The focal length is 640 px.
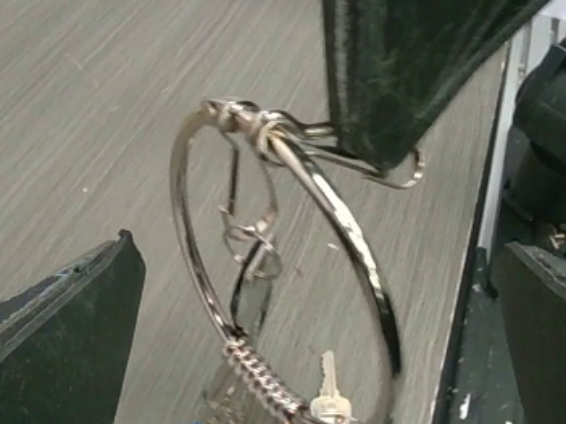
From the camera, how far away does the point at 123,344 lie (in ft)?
0.464

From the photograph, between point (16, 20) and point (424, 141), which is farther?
point (16, 20)

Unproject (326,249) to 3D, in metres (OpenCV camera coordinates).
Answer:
(0.032, 0.027, 0.466)

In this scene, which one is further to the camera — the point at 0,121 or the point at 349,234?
the point at 0,121

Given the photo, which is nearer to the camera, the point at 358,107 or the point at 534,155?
the point at 358,107

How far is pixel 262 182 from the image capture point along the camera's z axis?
0.499 m

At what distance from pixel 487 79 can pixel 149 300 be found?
0.395m

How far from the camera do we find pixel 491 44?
0.119 meters

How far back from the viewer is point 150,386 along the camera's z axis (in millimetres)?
393

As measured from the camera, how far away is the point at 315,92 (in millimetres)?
584

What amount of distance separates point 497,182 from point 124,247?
1.411 ft

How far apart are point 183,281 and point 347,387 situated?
133 millimetres

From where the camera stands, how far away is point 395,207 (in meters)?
0.496

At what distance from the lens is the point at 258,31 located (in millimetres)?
644

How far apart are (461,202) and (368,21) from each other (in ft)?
1.368

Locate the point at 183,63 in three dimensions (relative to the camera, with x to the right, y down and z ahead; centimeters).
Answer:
(-9.4, -14.0, 60.2)

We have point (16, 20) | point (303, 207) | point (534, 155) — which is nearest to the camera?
point (534, 155)

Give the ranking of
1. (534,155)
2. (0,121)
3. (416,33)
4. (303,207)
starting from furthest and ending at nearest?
(0,121) → (303,207) → (534,155) → (416,33)

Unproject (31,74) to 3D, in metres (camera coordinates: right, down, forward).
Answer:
(-0.224, -0.123, 0.579)

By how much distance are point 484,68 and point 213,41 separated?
0.903ft

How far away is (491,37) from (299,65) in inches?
19.87

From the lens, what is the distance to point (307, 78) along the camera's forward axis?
0.598m

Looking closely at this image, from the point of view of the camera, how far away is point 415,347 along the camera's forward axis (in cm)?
41.6
